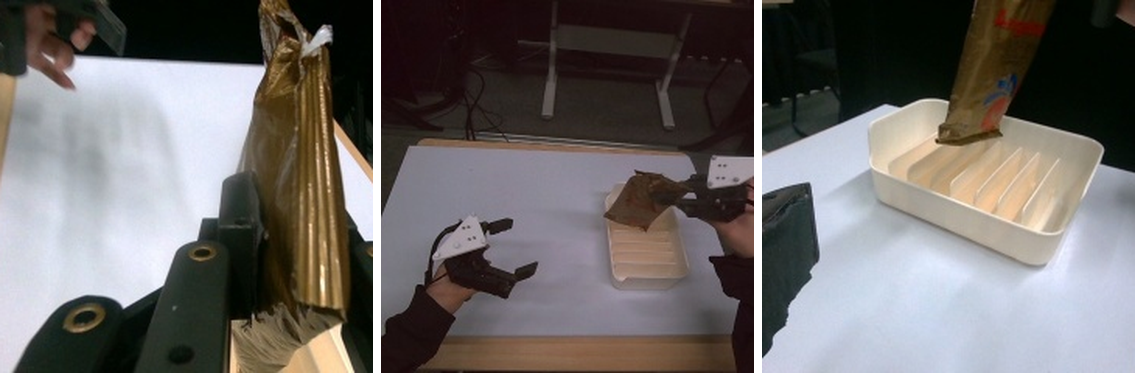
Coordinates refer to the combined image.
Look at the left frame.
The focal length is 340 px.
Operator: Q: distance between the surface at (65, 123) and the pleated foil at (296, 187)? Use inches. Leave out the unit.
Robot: 19.0
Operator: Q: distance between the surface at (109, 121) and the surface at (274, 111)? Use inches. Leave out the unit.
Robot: 17.9
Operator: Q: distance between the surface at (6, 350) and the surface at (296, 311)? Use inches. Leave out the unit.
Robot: 12.0
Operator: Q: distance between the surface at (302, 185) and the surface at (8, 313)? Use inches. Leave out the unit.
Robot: 12.8
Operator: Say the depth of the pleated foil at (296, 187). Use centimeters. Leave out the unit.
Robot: 6.9
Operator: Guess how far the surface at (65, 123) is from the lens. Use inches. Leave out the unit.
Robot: 19.8
